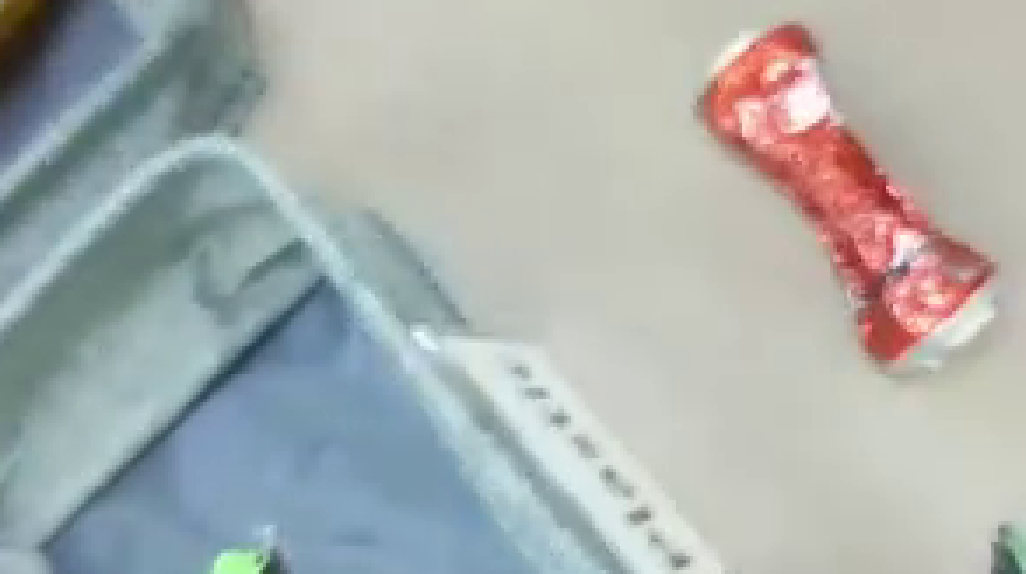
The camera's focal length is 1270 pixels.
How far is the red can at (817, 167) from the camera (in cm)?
42.9
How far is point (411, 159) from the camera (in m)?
0.50
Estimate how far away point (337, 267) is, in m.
0.36
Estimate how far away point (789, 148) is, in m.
0.43
